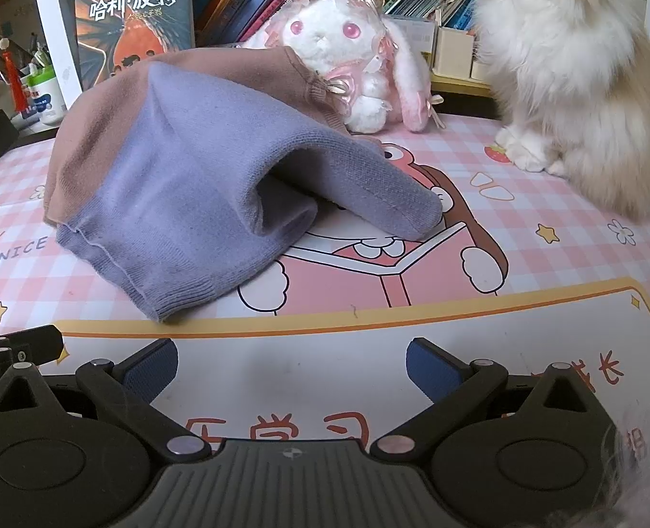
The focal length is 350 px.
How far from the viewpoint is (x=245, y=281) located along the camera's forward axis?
239 millimetres

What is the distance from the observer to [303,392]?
0.187m

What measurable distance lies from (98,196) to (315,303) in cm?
22.9

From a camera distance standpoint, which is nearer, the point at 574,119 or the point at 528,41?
the point at 528,41

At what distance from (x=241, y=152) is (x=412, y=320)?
14.5 centimetres

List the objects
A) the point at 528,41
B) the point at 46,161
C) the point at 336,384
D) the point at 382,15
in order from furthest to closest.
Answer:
the point at 46,161, the point at 382,15, the point at 528,41, the point at 336,384

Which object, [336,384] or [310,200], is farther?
[310,200]

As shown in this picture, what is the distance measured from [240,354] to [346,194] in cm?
12.3

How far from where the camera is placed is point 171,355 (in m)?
0.114

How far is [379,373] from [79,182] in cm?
31.1

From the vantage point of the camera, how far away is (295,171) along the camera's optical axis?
0.774ft

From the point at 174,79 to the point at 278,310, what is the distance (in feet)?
0.656

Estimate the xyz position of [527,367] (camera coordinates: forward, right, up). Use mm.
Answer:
(195, 130, -66)

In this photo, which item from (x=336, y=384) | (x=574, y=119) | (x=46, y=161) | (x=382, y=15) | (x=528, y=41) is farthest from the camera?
(x=46, y=161)

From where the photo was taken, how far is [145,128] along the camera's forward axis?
0.290 meters

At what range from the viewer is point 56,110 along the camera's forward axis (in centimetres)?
44.4

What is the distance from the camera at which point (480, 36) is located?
28.7 cm

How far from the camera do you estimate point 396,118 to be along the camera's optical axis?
0.382 meters

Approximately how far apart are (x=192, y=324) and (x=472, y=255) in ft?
0.685

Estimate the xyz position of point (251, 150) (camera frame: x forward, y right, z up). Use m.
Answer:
(0.191, -0.041, 0.064)

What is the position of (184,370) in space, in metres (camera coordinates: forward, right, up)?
(0.190, -0.080, -0.062)

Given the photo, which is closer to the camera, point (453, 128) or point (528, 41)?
point (528, 41)

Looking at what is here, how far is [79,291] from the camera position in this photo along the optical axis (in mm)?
225
